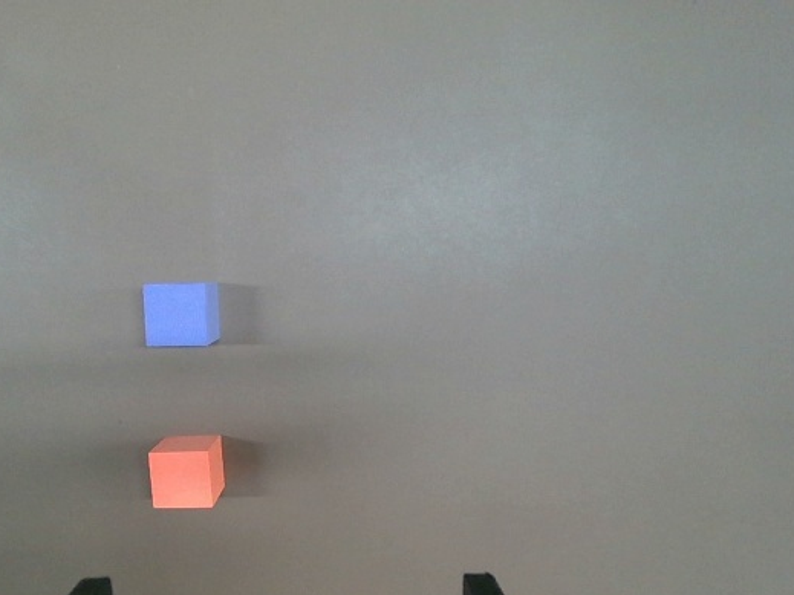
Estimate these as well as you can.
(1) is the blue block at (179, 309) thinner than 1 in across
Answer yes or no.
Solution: No.
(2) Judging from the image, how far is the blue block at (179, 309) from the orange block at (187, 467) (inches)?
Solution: 6.3 in.
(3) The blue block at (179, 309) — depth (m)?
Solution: 0.570 m.
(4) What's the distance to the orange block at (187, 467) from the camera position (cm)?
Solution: 59.9 cm.
